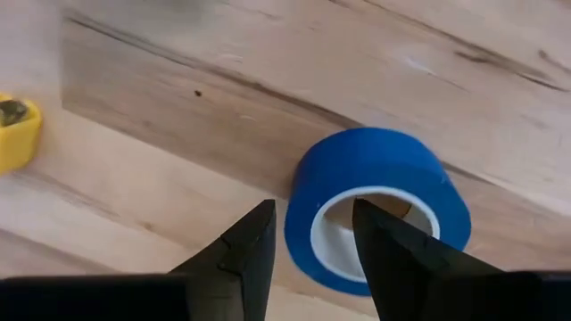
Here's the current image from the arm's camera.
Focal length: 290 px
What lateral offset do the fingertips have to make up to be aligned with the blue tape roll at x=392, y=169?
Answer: right: 21 millimeters
